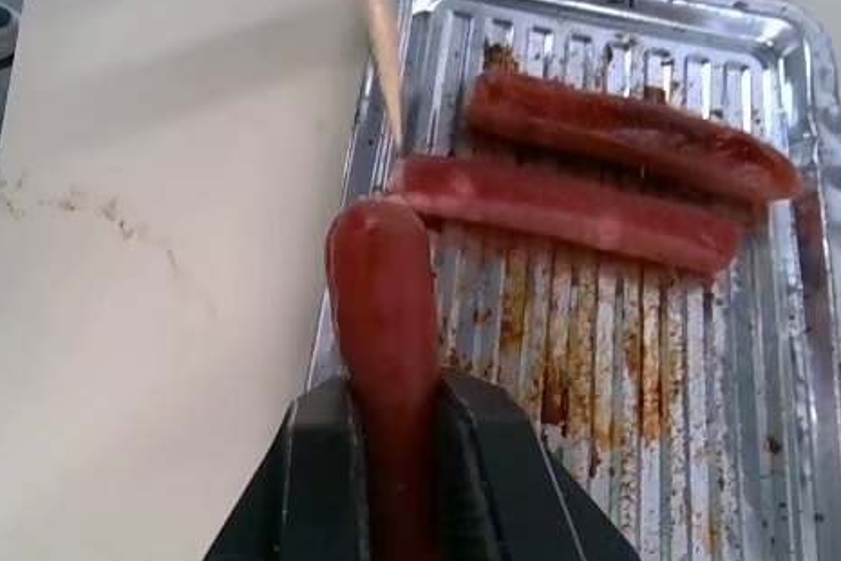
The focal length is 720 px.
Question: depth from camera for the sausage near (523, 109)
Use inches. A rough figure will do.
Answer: Roughly 8 inches

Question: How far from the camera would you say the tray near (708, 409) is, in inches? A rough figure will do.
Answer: Roughly 8 inches

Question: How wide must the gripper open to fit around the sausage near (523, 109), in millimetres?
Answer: Roughly 18 millimetres

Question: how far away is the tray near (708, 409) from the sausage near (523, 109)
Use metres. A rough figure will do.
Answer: Roughly 0.10 metres

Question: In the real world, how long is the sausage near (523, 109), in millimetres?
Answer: Roughly 95 millimetres

